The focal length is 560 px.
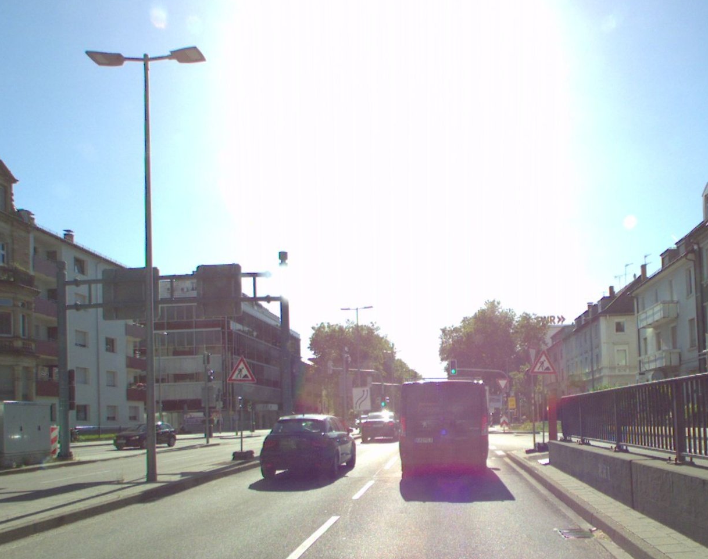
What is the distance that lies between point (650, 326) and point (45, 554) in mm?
45341

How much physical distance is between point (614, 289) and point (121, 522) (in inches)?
2927

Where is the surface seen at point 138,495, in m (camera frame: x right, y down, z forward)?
(-3.55, 3.57, 9.52)

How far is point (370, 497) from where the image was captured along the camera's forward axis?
9.25 m

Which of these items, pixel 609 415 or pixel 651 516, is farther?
pixel 609 415

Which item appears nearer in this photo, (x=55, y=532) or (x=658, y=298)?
(x=55, y=532)

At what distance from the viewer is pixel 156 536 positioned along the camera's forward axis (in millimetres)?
6864

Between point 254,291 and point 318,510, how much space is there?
14683mm

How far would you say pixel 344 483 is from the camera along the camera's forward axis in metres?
11.3

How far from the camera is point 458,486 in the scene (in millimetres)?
10208

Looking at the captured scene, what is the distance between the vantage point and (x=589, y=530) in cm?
597

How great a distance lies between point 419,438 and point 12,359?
106 feet

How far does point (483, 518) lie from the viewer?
7.05m

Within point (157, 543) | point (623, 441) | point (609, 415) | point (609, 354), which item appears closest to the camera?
point (157, 543)

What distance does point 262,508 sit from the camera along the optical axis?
8475 mm

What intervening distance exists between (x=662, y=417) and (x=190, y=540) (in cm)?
599

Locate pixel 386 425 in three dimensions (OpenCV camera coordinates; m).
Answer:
(1.63, 6.79, 26.15)

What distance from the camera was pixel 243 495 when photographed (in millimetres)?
9867

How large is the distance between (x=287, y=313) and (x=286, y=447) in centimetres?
1046

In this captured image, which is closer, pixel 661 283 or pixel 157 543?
pixel 157 543

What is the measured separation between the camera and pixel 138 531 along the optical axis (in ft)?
23.1

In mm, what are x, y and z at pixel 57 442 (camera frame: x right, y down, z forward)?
(-10986, 6169, 22303)

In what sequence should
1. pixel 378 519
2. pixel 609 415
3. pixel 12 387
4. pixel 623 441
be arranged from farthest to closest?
pixel 12 387
pixel 609 415
pixel 623 441
pixel 378 519
